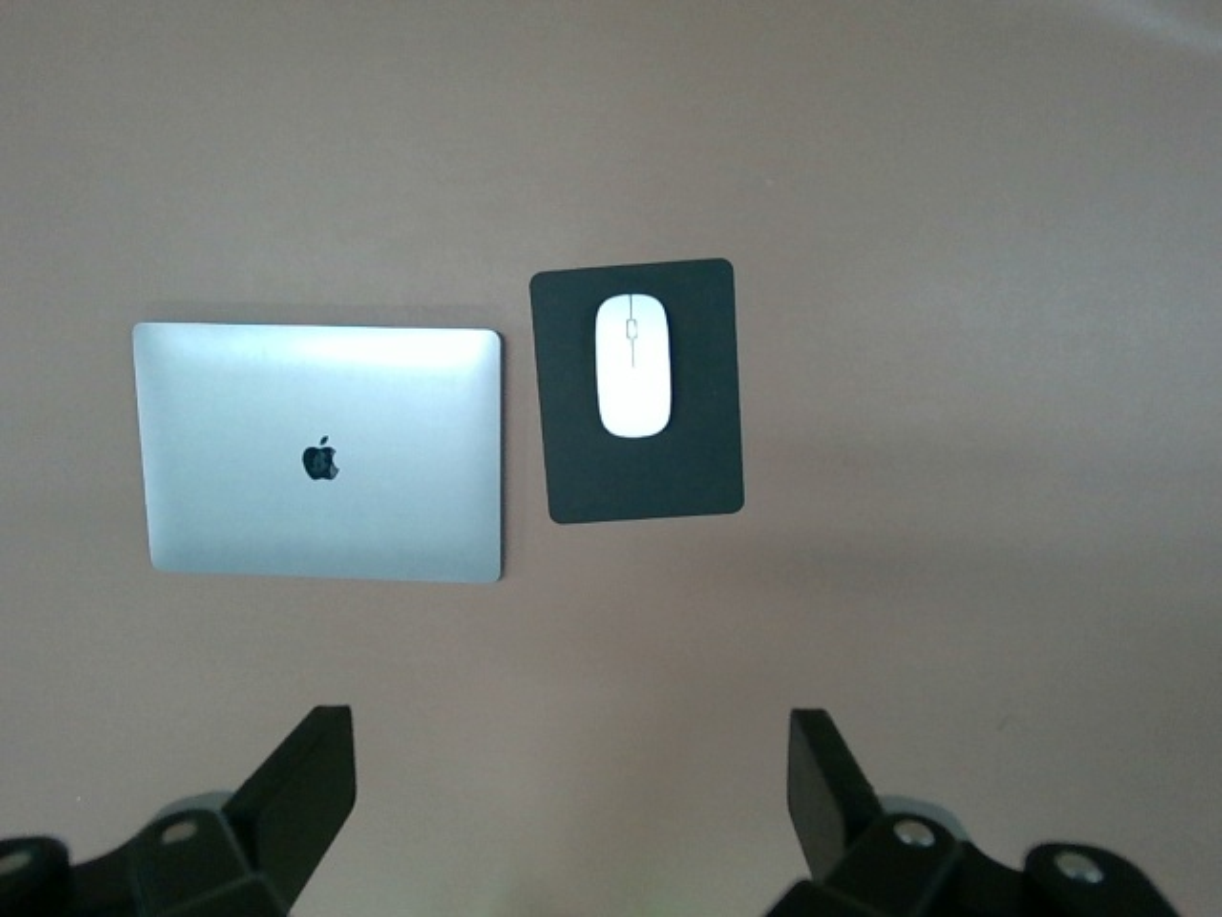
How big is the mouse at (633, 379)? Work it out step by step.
Physical size ≈ 11.3 cm
Endpoints: (633, 295), (633, 438)
Apparent size = 438 - 295 = 143 px
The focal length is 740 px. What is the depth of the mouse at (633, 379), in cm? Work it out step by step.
Depth = focal length × physical size / apparent size = 740 × 11.3 / 143 = 58.5 cm
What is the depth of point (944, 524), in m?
0.623
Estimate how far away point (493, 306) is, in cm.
60.2
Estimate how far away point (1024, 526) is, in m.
0.622
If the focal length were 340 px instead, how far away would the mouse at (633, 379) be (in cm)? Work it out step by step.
Depth = focal length × physical size / apparent size = 340 × 11.3 / 143 = 26.9 cm
